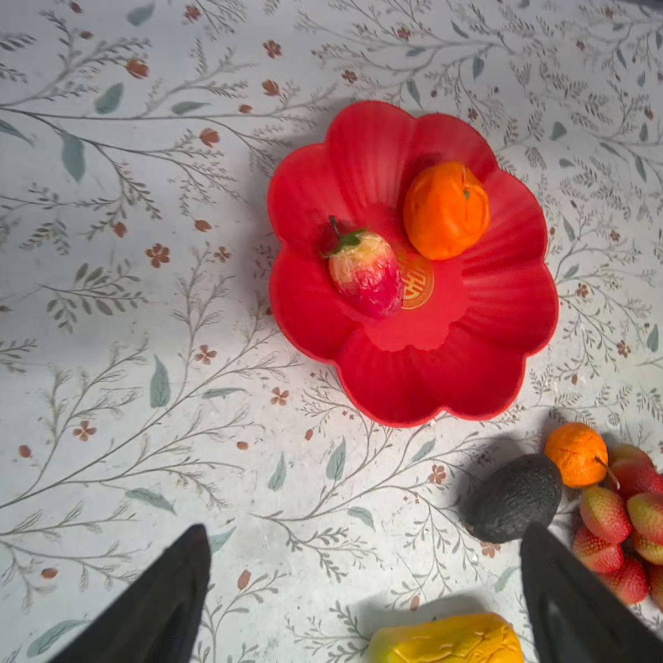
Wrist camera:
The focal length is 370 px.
[request] Would lifting the red flower-shaped fruit bowl near (431, 378) straight up in the picture leave it on the right side of the image? Format: JSON
[reply] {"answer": "yes"}
[request] If the red flower-shaped fruit bowl near (431, 378) were nudged away from the picture's centre line, which way would it travel, right or left? Format: JSON
[reply] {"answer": "right"}
